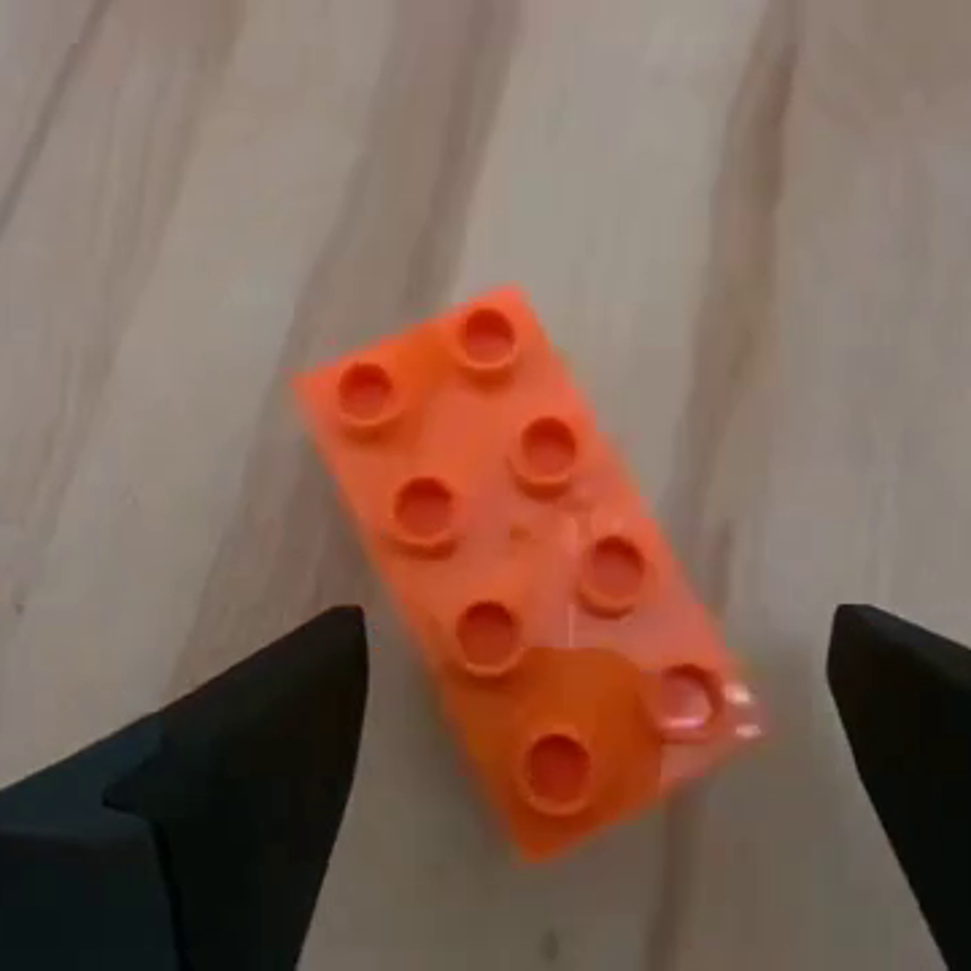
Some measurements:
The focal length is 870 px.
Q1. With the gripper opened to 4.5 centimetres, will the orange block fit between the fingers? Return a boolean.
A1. True

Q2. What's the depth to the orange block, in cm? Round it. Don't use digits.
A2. Nine centimetres

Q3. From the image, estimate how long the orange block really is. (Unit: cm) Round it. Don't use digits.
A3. Six centimetres

